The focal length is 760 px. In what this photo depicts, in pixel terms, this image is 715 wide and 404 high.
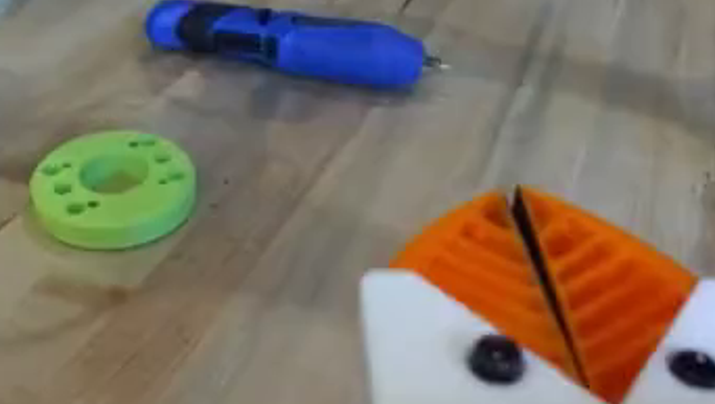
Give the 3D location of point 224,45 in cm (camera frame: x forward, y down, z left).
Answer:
(54.7, -11.4, 9.7)

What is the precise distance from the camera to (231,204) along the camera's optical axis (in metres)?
0.442

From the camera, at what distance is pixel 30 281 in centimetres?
38.2

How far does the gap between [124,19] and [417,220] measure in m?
0.321

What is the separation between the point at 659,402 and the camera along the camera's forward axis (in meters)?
0.108

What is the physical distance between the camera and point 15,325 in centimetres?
36.0

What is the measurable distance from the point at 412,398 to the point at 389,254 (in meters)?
0.316

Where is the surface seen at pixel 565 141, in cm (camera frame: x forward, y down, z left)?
(52.4, -4.2, -14.2)

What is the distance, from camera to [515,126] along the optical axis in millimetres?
533

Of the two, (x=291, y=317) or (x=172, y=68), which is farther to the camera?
(x=172, y=68)

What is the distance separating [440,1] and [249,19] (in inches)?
8.49

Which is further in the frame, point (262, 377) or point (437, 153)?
point (437, 153)

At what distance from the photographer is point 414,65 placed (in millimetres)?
531

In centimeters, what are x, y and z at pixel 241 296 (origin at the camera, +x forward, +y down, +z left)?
(38.7, 4.8, 5.9)

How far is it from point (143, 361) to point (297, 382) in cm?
7.2

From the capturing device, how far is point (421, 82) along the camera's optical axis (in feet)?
1.867

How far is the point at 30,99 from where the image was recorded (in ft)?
1.670

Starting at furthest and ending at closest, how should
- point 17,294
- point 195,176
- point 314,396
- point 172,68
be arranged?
1. point 172,68
2. point 195,176
3. point 17,294
4. point 314,396

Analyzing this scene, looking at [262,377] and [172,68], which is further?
[172,68]

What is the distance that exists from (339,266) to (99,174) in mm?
150

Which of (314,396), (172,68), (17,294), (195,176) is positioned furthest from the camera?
(172,68)

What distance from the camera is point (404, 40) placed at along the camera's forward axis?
1.745ft

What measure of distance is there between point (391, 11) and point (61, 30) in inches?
10.87
